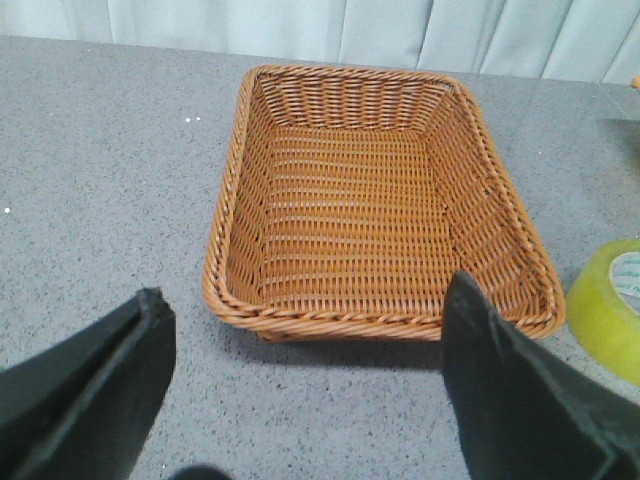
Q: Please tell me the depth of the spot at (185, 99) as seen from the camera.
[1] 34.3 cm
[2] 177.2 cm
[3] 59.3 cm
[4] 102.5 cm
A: 3
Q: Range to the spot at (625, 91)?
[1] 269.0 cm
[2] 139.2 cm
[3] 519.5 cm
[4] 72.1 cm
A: 4
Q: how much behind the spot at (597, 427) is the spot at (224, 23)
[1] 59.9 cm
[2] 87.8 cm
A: 1
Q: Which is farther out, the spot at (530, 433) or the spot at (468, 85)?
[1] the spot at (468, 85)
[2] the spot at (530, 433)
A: 1
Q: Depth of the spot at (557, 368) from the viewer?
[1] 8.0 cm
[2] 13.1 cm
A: 1
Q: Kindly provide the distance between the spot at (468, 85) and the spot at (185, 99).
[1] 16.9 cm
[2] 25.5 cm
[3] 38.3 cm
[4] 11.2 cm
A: 3
